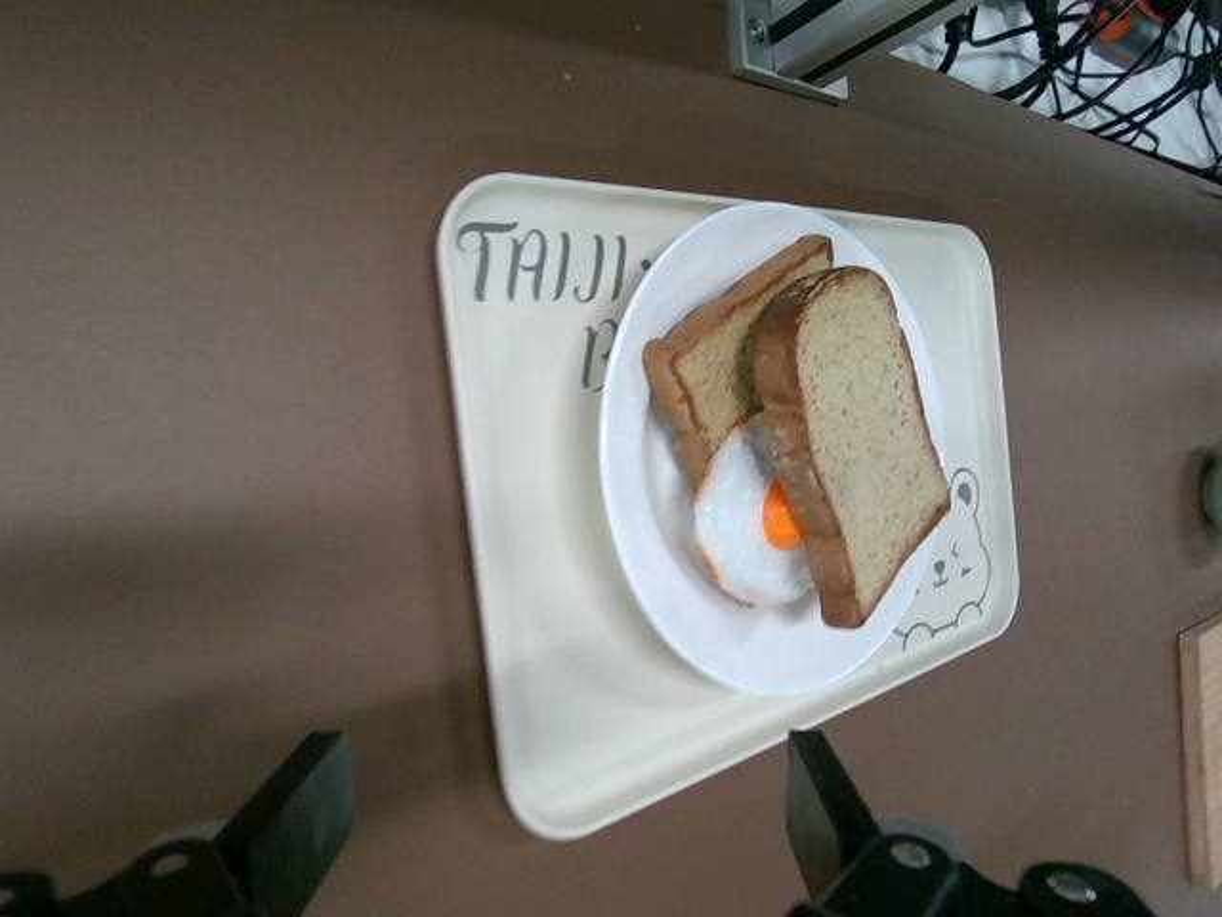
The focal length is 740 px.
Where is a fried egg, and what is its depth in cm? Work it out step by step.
Position in the image: (749, 535)
Edge pixels: (696, 535), (788, 503)
Size in the image = sqrt((788 - 696)^2 + (535 - 503)^2) = 97 px
True size ≈ 4.3 cm
Distance from the camera = focal length * true size / size in the image = 740 * 4.3 / 97 = 32.8 cm
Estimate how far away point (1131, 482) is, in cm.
62.1
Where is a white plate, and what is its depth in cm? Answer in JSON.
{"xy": [760, 650], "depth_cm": 34.0}
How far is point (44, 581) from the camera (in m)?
0.21
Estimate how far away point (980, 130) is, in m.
0.50
